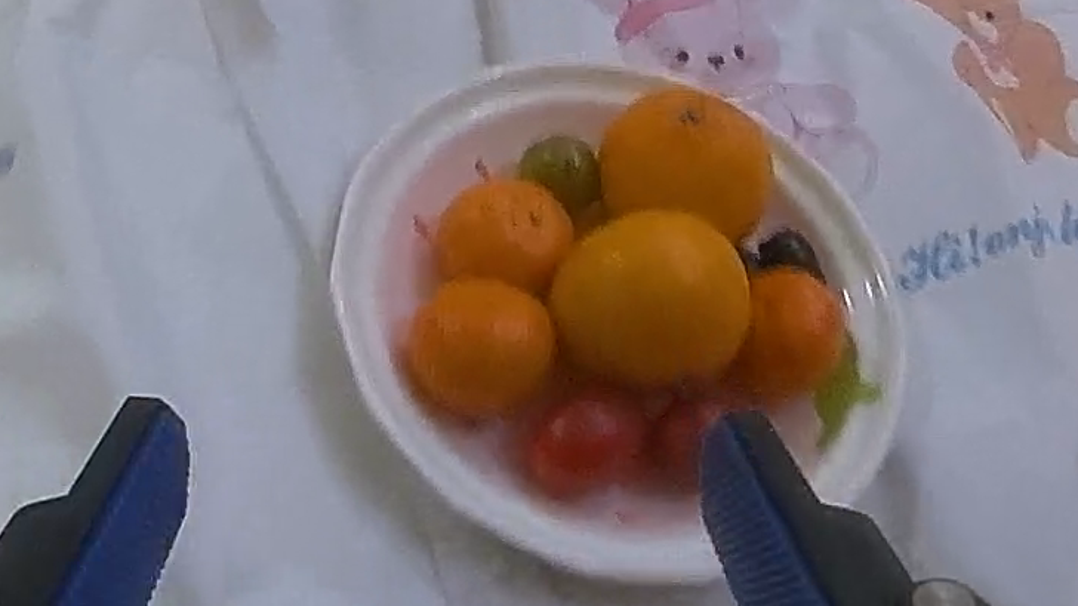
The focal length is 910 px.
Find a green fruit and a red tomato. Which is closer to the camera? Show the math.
Green fruit: at (563, 166), depth ≈ 31.5 cm
Red tomato: at (587, 440), depth ≈ 25.4 cm
Compare the depths: 25.4 < 31.5
Closer to the camera: red tomato
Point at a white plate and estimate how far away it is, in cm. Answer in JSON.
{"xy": [637, 534], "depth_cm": 24.9}
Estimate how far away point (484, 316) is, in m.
0.263
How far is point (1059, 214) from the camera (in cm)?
34.6
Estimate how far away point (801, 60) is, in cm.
38.1
